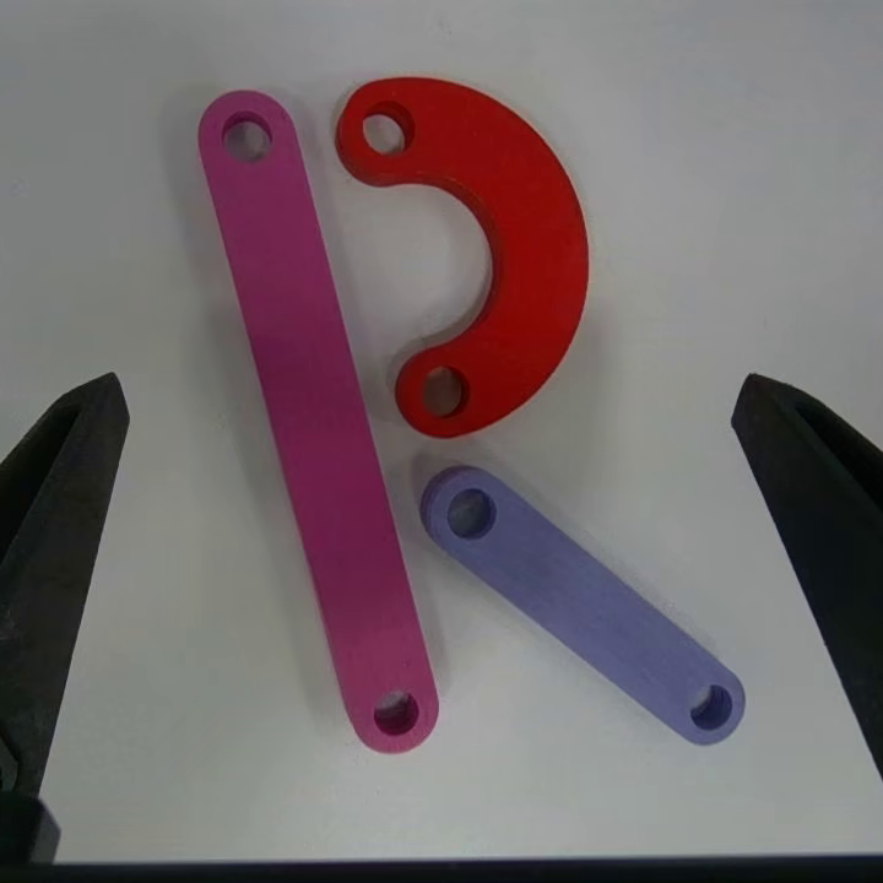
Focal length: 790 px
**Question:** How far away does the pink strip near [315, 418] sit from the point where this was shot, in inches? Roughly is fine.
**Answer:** From the viewpoint of this photo, the pink strip near [315, 418] is 6 in away.

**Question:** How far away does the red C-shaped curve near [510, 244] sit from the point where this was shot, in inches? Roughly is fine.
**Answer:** From the viewpoint of this photo, the red C-shaped curve near [510, 244] is 6 in away.

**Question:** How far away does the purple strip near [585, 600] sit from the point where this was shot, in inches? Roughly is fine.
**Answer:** From the viewpoint of this photo, the purple strip near [585, 600] is 6 in away.

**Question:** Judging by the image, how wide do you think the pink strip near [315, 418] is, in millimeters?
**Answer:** The span of the pink strip near [315, 418] from edge to edge is 18 mm.

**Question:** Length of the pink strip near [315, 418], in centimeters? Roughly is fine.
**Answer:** Measured end to end, the pink strip near [315, 418] is approximately 13 cm.

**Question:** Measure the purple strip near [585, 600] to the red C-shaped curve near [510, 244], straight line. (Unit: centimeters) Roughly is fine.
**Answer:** Going straight from the purple strip near [585, 600] to the red C-shaped curve near [510, 244] covers 7 cm.

